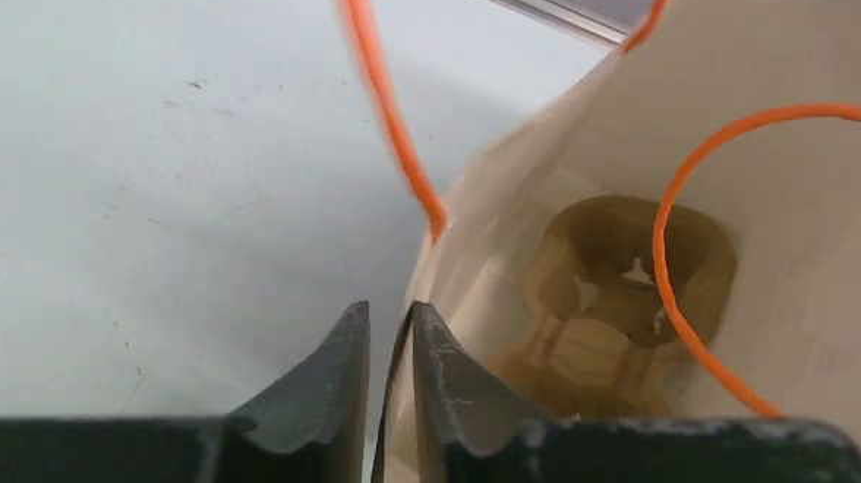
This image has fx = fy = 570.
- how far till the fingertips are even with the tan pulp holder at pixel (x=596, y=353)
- The approach depth from the fingertips to the tan pulp holder is about 7.1 centimeters.
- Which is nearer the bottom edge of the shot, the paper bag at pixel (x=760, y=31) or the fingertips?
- The fingertips are closer to the bottom edge than the paper bag at pixel (x=760, y=31).
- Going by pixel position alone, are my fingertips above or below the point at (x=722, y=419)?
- The fingertips appear above the point at (x=722, y=419) in the image.
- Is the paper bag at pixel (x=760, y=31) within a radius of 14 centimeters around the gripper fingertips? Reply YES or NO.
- NO
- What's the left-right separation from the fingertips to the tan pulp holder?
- The lateral move that lines the hand up with the tan pulp holder is 11.0 centimeters right.
